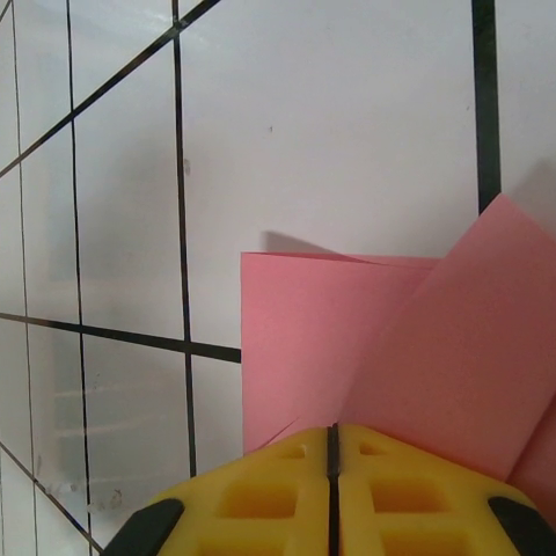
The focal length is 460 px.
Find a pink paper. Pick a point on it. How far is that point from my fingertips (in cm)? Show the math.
Where the fingertips would meet: at (335, 451), depth ≈ 9.3 cm
Pink paper: at (460, 379), depth ≈ 7.3 cm
Forward = object depth - fingertip depth = 7.3 - 9.3 = -2.0 cm
Right of the fingertips ≈ 1.9 cm
Down from the fingertips ≈ -1.9 cm
Total distance = sqrt(forward^2 + right^2 + down^2) = sqrt((-2.0)^2 + 1.9^2 + (-1.9)^2) = 3.3 cm
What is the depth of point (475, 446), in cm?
7.2
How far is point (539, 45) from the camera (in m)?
0.07
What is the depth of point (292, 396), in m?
0.10
